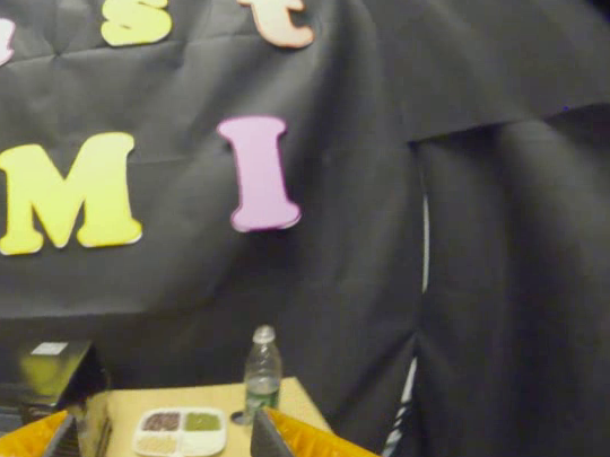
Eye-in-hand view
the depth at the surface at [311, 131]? Its depth is about 90.8 centimeters.
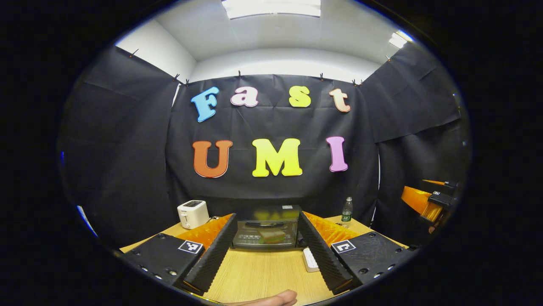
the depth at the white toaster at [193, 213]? Its depth is about 55.5 centimeters.
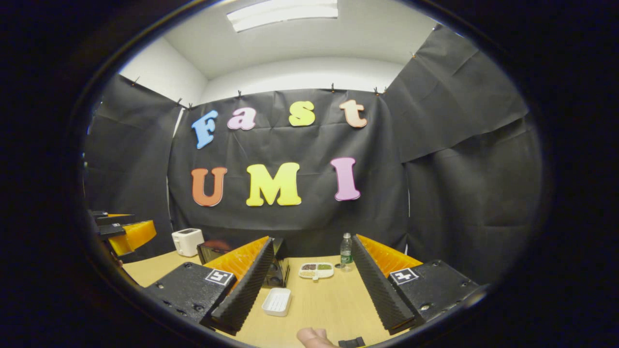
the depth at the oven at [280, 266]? Its depth is about 46.8 centimeters.
